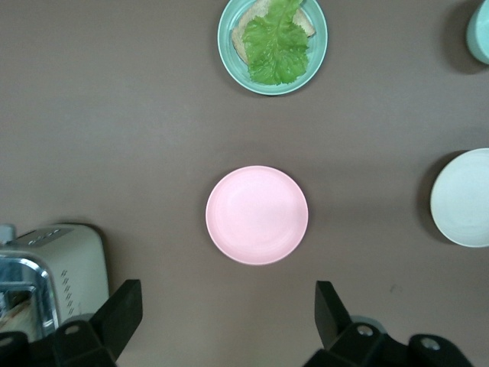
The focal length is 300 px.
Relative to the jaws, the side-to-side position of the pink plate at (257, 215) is 3.0 cm right.
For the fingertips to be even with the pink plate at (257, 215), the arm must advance 44.1 cm.
